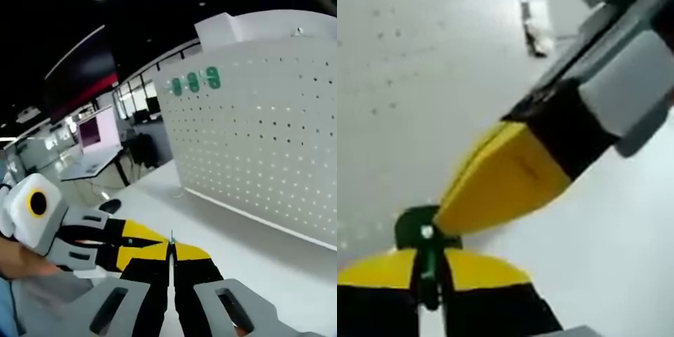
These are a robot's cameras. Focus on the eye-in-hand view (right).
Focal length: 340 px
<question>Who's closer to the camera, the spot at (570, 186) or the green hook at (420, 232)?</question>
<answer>the green hook at (420, 232)</answer>
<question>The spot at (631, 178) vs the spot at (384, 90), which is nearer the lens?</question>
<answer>the spot at (384, 90)</answer>
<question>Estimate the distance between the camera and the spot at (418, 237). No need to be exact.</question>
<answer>approx. 12 centimeters</answer>
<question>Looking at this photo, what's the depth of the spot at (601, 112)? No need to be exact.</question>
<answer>approx. 10 centimeters</answer>
